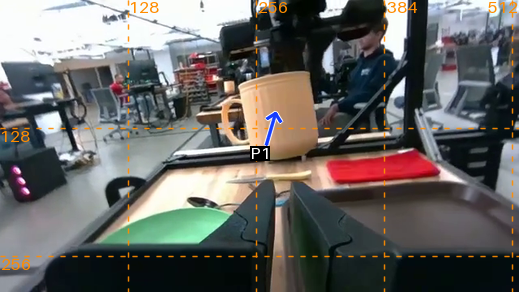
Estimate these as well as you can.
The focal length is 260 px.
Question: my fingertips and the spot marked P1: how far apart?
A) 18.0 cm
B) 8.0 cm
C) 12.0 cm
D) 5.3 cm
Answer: A

